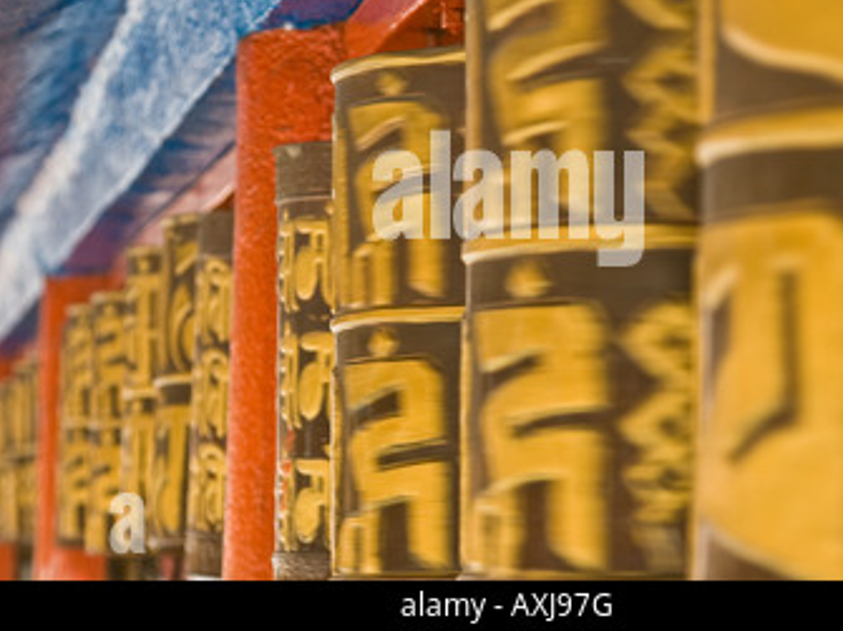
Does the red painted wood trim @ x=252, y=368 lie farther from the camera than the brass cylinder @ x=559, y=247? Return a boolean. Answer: True
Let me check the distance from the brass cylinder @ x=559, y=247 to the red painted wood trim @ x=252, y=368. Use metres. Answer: 0.888 m.
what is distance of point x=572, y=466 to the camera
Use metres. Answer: 1.408 m.
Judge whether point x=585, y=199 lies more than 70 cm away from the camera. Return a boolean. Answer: True
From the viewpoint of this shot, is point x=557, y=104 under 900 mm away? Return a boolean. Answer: False
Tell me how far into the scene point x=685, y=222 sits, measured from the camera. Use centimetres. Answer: 141.8 cm.
